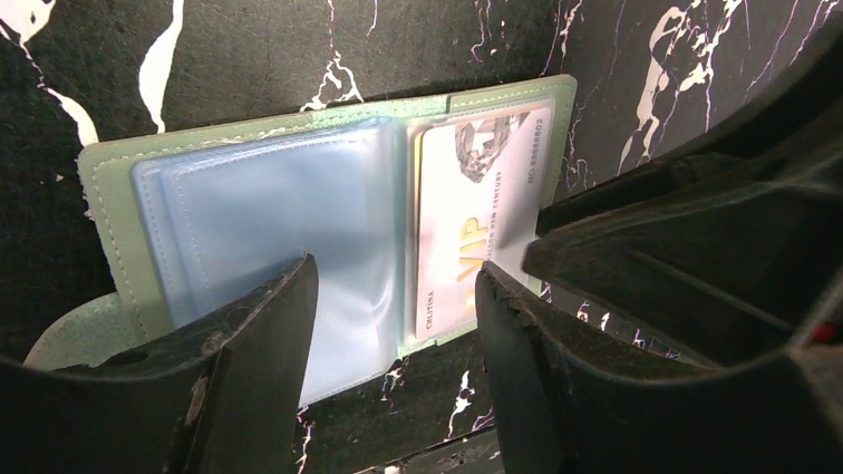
(1) By how much should the gripper move forward to bring its tips level with the pale card near (471,218)? No need to be exact.
Solution: About 0.03 m
(2) How far am I from the open card holder near (270,206), measured at the fingertips? No need to be exact.
Solution: About 0.04 m
(3) For this frame, decide whether the end effector is aligned with the pale card near (471,218) to within 0.05 m. Answer yes or no.
Solution: Yes
